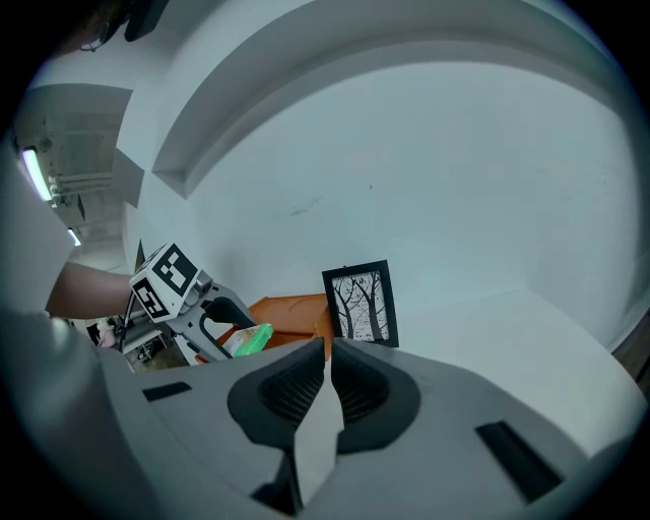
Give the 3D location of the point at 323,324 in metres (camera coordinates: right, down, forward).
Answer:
(-0.005, 0.122, 0.283)

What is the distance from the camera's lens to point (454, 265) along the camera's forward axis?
0.931ft

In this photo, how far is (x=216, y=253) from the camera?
1.865ft

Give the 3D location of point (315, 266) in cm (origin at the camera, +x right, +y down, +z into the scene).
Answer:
(-2.8, 1.5, 40.7)

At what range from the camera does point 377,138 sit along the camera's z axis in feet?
0.94

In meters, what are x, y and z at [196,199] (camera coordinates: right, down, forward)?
(-0.614, -0.292, 0.574)

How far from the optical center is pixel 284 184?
393 mm

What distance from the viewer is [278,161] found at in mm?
386

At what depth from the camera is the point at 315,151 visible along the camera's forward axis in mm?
344

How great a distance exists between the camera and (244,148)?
0.42 m

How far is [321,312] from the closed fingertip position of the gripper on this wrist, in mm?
202

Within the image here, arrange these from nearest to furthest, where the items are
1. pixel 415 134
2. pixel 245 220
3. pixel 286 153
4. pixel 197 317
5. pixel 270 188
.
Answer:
1. pixel 197 317
2. pixel 415 134
3. pixel 286 153
4. pixel 270 188
5. pixel 245 220

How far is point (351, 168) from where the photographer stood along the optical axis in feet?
1.06

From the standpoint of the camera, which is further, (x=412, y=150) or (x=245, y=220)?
(x=245, y=220)

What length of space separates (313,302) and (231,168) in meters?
0.55

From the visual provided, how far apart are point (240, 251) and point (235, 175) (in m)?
0.27

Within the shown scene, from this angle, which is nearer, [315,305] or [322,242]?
[315,305]

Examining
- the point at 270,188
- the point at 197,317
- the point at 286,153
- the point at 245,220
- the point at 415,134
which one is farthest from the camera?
the point at 245,220

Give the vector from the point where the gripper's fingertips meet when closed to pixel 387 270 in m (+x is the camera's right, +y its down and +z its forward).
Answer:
(0.109, -0.037, 0.137)

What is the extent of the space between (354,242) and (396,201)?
131 millimetres

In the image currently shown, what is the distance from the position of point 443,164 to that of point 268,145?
1.537ft

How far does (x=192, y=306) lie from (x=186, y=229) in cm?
70.1

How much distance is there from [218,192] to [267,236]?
314 millimetres

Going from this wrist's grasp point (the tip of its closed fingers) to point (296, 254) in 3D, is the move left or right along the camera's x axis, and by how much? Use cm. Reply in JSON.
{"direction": "left", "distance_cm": 7.6}

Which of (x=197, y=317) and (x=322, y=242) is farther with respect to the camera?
(x=322, y=242)

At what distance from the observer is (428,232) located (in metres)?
0.29

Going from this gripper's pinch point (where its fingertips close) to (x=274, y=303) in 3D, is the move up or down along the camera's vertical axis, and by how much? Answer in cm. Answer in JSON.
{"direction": "down", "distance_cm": 7.2}
